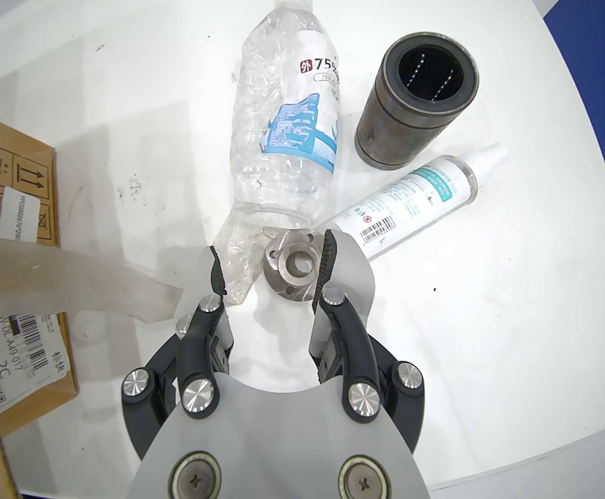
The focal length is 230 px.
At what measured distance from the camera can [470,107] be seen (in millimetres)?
179

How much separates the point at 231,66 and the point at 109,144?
0.132 meters

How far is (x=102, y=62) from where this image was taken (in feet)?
0.700

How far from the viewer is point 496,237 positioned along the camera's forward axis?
167 mm

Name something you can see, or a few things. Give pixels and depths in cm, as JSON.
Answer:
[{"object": "bottle", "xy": [283, 127], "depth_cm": 13.2}]

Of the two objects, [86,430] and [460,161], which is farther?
[86,430]

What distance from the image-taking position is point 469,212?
0.562ft

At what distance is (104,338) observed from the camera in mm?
187

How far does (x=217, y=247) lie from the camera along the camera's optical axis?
186mm

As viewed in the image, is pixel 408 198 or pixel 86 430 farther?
pixel 86 430

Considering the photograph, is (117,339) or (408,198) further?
(117,339)

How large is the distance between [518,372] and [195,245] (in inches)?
10.83

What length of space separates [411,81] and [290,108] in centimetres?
8.0

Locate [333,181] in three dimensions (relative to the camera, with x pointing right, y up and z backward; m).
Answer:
(0.034, 0.049, -0.185)

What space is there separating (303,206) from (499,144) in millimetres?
149

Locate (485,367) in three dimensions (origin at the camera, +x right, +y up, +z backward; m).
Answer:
(0.148, -0.096, -0.159)

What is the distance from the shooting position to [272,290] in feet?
0.591

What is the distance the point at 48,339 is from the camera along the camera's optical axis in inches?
6.71
